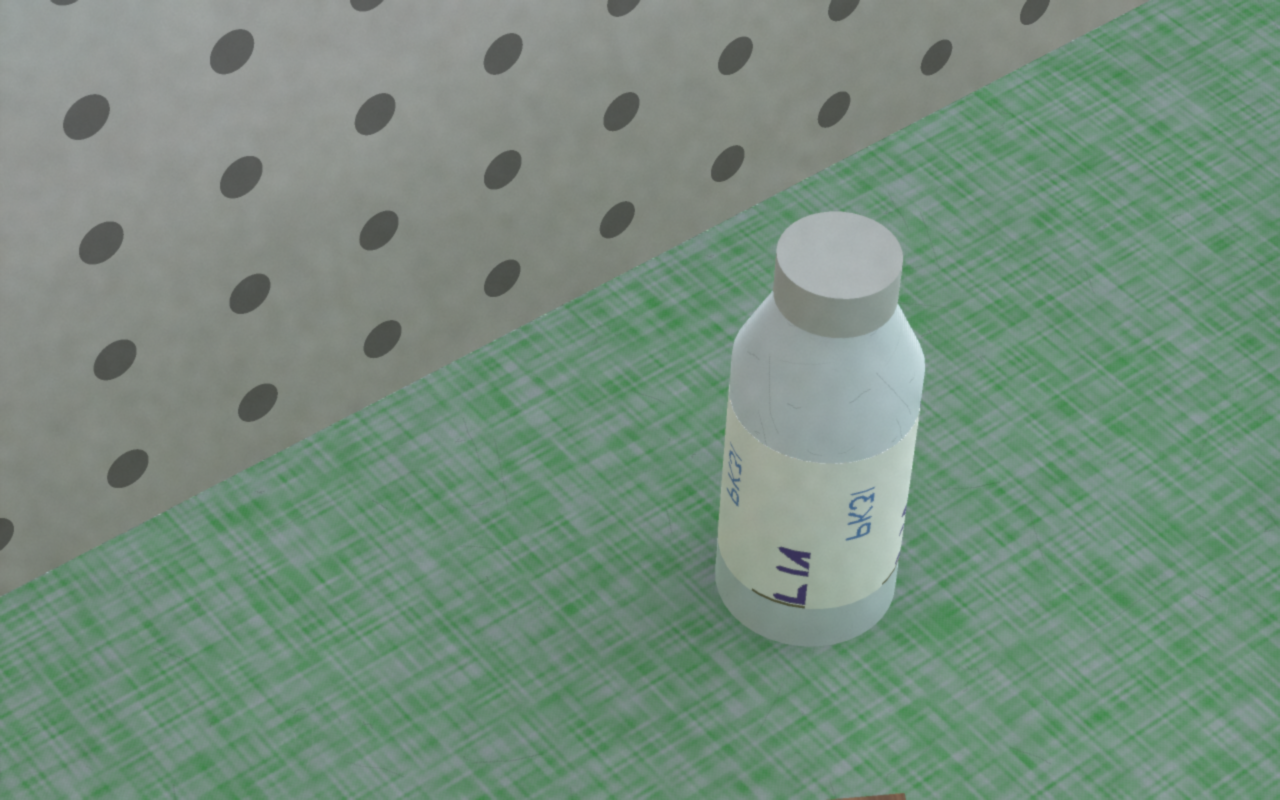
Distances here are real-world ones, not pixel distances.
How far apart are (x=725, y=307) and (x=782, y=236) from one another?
0.150m

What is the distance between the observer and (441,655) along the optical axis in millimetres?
829

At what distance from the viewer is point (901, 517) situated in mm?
819

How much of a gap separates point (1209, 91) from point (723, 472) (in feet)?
0.844

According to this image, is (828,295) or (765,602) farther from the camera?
(765,602)

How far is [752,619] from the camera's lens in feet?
2.740

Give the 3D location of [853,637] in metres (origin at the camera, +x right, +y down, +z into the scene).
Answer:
(0.055, 0.061, 0.837)

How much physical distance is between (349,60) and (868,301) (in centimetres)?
32.7

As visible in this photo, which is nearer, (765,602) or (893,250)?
(893,250)

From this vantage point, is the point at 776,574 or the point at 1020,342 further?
the point at 1020,342

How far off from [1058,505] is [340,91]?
30.0 centimetres

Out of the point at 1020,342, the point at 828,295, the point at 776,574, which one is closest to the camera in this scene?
the point at 828,295

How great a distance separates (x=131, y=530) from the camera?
0.855 metres

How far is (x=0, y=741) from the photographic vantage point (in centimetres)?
80.5

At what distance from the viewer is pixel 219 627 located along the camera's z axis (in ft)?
2.733

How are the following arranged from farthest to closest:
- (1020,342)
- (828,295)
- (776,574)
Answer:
(1020,342), (776,574), (828,295)

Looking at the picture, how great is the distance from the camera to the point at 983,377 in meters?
0.905

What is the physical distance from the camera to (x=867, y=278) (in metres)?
0.762

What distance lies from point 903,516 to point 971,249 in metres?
0.142

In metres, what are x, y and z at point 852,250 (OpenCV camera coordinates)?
(0.050, -0.035, 0.769)

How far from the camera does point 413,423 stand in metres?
0.885

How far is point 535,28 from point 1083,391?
10.78 inches

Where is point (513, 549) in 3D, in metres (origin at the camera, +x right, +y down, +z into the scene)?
(-0.033, 0.039, 0.855)
